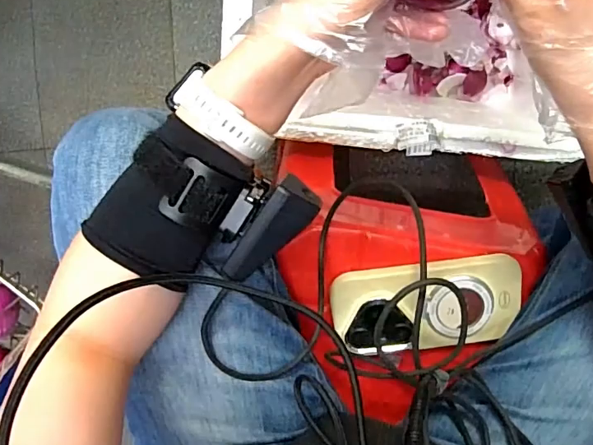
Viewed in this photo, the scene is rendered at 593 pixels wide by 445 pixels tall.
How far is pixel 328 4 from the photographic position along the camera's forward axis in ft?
0.77

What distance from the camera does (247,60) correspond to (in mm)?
249

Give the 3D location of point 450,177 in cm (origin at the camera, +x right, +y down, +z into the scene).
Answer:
(29.1, -8.5, 92.1)

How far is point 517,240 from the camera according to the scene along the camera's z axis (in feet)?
1.46

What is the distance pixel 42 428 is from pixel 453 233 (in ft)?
1.23

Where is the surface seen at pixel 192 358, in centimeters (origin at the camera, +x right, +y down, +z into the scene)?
(-7.6, 9.9, 35.5)

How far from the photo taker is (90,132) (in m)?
0.33

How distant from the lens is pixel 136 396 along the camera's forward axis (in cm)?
36.6

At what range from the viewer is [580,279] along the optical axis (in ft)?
1.17

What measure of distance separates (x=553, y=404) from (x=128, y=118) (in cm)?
38.8

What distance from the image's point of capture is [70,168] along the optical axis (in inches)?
12.65

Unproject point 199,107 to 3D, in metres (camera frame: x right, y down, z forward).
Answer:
(-0.051, -0.060, 0.257)

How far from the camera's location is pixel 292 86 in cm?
26.8

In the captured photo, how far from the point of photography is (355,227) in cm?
56.0
